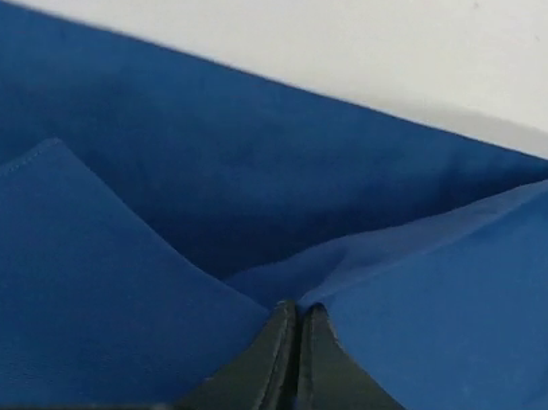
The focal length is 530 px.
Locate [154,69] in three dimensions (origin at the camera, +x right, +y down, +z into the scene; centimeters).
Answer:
(-5.7, -6.5, 27.0)

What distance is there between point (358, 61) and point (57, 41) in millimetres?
152

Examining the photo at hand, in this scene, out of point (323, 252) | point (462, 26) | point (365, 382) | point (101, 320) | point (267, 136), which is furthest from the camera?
point (462, 26)

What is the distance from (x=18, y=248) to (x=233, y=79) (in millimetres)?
133

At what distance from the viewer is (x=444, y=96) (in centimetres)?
31.5

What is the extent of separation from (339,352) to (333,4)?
0.774ft

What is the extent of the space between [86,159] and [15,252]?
0.073m

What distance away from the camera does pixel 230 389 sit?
0.084 meters

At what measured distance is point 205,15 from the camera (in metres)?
0.275

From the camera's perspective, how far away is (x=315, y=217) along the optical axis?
297mm

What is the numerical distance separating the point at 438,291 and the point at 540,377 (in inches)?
3.93

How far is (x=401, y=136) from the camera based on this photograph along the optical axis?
0.308 metres

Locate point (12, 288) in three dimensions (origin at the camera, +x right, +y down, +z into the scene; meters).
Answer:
(-0.092, 0.030, 0.194)

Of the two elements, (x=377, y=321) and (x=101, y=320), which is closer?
(x=101, y=320)

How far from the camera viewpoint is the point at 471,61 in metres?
0.317

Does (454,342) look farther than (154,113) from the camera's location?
Yes

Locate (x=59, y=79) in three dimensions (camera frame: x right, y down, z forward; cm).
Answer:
(-9.8, -5.7, 26.0)

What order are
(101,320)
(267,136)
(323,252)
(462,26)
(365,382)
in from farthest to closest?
(462,26), (267,136), (323,252), (101,320), (365,382)

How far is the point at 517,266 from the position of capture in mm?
318

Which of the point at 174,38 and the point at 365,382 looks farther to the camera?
the point at 174,38

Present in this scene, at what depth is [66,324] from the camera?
189 millimetres

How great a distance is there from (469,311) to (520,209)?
70mm

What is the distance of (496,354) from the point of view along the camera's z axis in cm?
31.3
